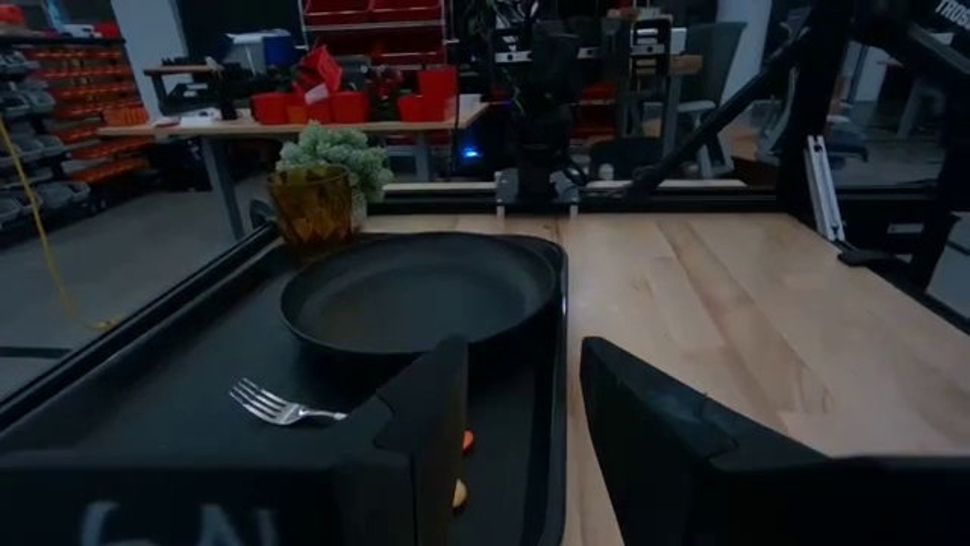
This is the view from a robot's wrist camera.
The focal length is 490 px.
gripper lateral delta to the fork at column 281, row 411 (cm; use signs: + is right) ... -15.8
the fork at column 281, row 411 vert. offset from the gripper's centerline, wrist cam (cm; count down as positive) ... +15.2
forward gap from fingertips along the approach axis to the fork at column 281, row 411 (cm) ... 19.6
